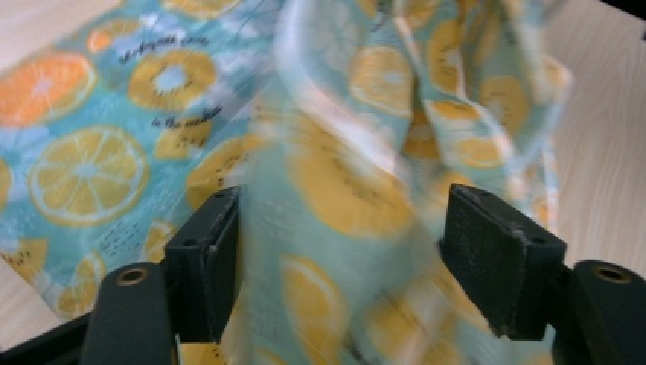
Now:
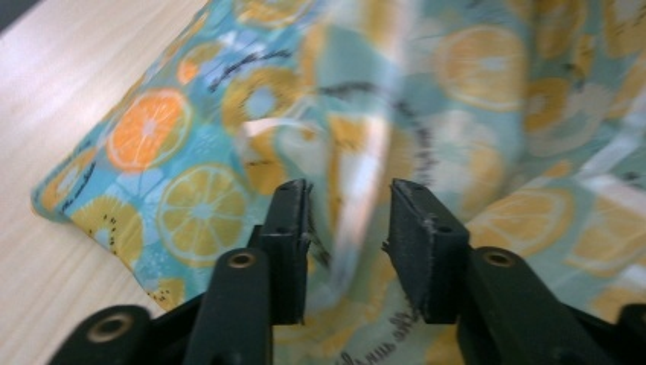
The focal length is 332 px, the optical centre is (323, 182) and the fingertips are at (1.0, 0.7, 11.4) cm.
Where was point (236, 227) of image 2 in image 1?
[123, 190]
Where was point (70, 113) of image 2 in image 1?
out of view
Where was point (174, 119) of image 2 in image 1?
[74, 82]
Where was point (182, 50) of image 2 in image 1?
[96, 21]
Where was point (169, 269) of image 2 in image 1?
[34, 229]
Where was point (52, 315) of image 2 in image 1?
out of view
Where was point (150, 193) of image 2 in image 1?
[28, 150]
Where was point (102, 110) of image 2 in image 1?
out of view
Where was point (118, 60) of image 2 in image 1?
[23, 25]
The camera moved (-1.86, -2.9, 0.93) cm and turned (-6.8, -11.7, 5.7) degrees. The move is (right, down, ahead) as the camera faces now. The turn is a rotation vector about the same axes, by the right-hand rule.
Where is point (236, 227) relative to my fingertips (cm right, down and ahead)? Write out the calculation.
Same point in image 1: (123, 190)
Lens distortion: small
Without the rotation = (123, 190) rotated by (6.8, 11.7, -5.7) degrees = (206, 166)
Disparity in y = 166 − 227 = -61 px
Pixels from centre = 166 − 182 = -16 px
Depth = (focal length × move down − pixels from centre × move ahead) / disparity = (332 × (-2.9) − (-16) × 0.93) / (-61) = (-962.8 − (-14.88)) / (-61) = -947.92 / (-61) = 15.5 cm
Right of the camera = (x − centre x) × depth / focal length = (236 − 323) × 15.5 / 332 = -4.1 cm
Down from the camera = (y − centre y) × depth / focal length = (227 − 182) × 15.5 / 332 = 2.1 cm
From the fingertips = (right, down, depth) − fingertips = (-4.1, 2.1, 15.5) − (1.0, 0.7, 11.4) = (-5.1, 1.4, 4.1) cm
Would the fingertips close on that exact spot? no
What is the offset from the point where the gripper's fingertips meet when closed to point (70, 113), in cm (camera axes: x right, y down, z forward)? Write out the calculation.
Same point in image 1: out of view, so can't triangulate
Estimated depth ≈ 26.1 cm
Right of the camera ≈ -20.1 cm
Down from the camera ≈ -5.5 cm
From the fingertips = (right, down, depth) − fingertips = (-20.1, -5.5, 26.1) − (1.0, 0.7, 11.4) = (-21.1, -6.2, 14.7) cm
Would the fingertips close on that exact spot? no
